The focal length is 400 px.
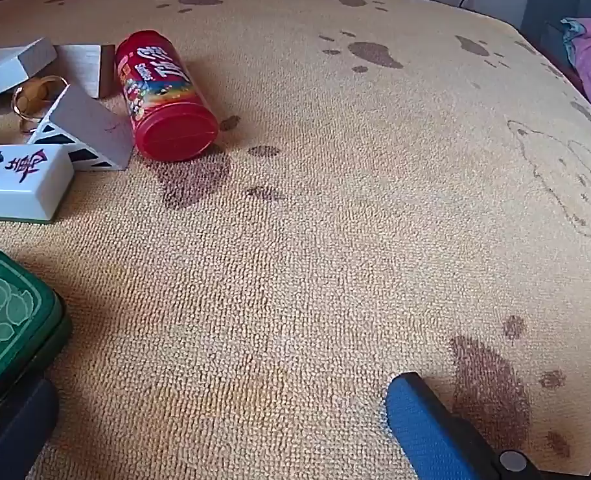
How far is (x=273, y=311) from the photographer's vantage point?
0.412ft

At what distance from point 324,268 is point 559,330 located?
0.346 ft

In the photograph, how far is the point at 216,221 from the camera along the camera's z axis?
5.73 inches

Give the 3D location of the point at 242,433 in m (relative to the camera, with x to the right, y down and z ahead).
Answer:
(-0.013, 0.053, 0.100)

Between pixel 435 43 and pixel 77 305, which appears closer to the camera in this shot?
pixel 77 305

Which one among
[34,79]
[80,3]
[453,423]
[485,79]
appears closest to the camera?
[453,423]

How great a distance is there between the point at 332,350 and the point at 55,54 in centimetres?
20.0

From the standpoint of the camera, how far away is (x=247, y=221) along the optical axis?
148 mm

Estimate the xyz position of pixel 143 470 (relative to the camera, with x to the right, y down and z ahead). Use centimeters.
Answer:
(-3.8, 6.2, 8.8)

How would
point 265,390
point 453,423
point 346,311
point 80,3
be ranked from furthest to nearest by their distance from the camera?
point 80,3
point 346,311
point 265,390
point 453,423

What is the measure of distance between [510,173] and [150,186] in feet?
0.608

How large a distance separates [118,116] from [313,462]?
0.532 feet

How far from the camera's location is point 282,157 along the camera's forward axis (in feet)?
0.568

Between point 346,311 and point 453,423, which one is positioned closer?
point 453,423

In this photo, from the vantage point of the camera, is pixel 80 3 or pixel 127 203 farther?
pixel 80 3

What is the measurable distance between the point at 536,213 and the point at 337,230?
4.55 inches

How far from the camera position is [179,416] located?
0.328 feet

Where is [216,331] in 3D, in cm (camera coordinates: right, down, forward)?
(-2.4, 2.8, 11.9)

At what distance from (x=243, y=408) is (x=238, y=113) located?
140mm

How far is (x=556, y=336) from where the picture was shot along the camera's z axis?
0.136 m

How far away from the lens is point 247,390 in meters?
0.108

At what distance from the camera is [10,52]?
0.174 metres

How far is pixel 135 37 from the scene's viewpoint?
0.602 feet
